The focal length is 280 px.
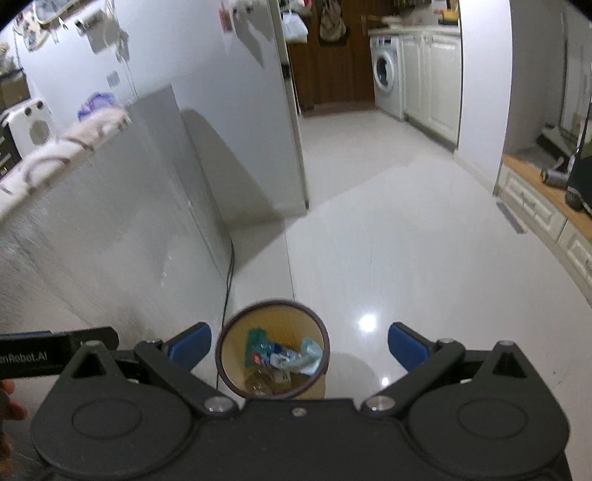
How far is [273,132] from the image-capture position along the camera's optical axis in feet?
3.399

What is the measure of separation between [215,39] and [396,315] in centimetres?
116.7

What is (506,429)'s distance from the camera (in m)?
0.037

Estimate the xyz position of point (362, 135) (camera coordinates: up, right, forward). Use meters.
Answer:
(0.974, 0.485, 2.028)

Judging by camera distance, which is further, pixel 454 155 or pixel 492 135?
pixel 454 155

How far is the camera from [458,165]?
1.515 metres

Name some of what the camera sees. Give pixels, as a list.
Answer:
- cord (231, 273)

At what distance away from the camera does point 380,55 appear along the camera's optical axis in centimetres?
204.6

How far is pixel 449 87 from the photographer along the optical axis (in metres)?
1.353

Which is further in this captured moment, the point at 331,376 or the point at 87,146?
the point at 331,376

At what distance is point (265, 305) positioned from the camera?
0.633m

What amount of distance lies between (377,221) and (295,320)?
0.734 metres

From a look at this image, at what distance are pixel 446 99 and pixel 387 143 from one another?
584 mm

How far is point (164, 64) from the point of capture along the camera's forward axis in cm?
75.8

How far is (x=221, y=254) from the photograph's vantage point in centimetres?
99.6

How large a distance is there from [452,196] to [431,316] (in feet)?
2.564

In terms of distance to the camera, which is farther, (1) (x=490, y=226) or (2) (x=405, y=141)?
(2) (x=405, y=141)

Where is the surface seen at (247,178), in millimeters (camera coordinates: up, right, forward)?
(343, -239, 1157)
